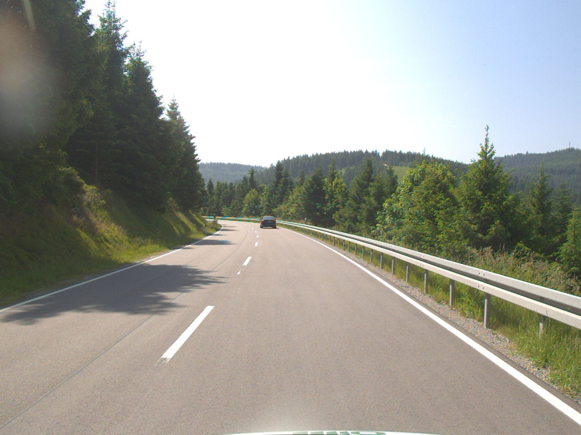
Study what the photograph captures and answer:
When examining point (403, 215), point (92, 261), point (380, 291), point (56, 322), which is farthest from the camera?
point (403, 215)

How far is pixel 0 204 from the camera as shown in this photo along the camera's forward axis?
17.7m

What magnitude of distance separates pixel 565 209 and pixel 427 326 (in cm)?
5261

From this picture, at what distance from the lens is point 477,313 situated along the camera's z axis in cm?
958

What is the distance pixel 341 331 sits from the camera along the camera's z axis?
25.9 ft

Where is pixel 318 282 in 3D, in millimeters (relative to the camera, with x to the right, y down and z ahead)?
(663, 1464, 13786)

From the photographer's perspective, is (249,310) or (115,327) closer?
(115,327)

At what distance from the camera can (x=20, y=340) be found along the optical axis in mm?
7650

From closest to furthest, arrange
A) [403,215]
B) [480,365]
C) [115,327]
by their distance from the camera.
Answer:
1. [480,365]
2. [115,327]
3. [403,215]

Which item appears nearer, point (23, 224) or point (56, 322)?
point (56, 322)

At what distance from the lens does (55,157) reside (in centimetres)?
2136

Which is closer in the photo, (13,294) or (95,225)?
(13,294)

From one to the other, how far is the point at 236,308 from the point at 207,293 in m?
1.97

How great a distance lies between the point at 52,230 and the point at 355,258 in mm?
11040

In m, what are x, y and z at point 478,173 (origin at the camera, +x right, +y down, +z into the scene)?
(8.62, -1.95, 26.60)

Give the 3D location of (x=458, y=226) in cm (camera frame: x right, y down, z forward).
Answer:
(737, 39, 2559)

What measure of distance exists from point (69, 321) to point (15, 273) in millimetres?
8144

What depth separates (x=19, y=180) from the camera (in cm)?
1960

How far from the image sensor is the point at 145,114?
1502 inches

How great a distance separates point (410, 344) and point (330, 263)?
485 inches

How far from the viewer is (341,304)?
1035cm

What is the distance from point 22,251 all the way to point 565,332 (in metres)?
15.9

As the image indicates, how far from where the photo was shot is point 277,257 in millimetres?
21524
